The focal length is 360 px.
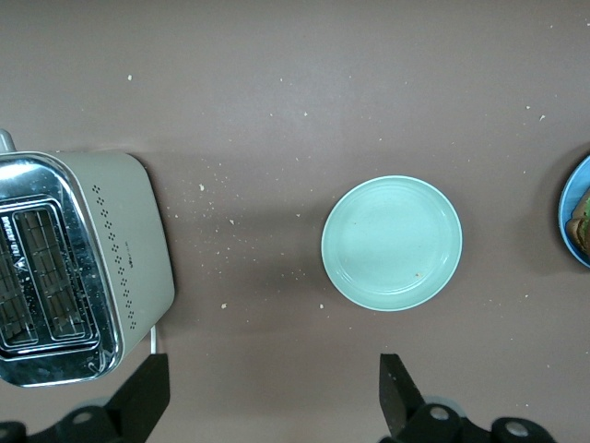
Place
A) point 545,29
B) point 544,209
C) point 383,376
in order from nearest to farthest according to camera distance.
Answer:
point 383,376 → point 545,29 → point 544,209

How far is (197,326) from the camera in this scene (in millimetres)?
566

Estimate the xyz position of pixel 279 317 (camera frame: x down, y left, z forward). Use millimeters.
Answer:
(143, 29, 560)

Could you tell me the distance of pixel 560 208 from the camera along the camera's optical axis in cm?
49.5

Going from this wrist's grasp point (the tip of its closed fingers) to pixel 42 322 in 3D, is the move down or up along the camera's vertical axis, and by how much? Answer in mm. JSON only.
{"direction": "down", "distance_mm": 39}

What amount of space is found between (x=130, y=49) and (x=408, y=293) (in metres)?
0.524

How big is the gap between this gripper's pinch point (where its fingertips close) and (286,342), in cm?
42.3

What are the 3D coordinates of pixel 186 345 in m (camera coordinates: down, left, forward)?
(0.193, 0.180, 0.574)

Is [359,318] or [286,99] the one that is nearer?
[286,99]

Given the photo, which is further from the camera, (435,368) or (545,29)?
(435,368)

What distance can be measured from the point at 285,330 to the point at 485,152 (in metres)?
0.396

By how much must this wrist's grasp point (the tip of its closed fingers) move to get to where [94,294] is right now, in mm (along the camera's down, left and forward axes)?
(8, 198, 199)

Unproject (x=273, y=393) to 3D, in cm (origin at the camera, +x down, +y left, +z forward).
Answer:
(27.8, 4.1, 58.9)

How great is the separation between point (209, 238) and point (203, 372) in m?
0.228

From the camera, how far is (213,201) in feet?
1.718

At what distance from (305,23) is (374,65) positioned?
108mm

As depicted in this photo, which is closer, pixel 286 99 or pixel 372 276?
pixel 286 99

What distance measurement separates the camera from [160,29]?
1.563ft

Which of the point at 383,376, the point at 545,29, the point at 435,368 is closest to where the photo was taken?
the point at 383,376

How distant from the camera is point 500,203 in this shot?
51.4cm

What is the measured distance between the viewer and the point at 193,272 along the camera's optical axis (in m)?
0.547

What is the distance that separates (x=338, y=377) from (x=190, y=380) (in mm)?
245

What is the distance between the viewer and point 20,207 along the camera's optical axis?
1.127ft

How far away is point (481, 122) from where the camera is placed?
1.612 ft

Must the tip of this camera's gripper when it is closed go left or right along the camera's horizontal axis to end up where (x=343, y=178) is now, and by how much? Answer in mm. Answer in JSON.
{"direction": "right", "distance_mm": 75}

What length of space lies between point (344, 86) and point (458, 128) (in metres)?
0.170

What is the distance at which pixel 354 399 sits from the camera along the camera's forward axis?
58.7 cm
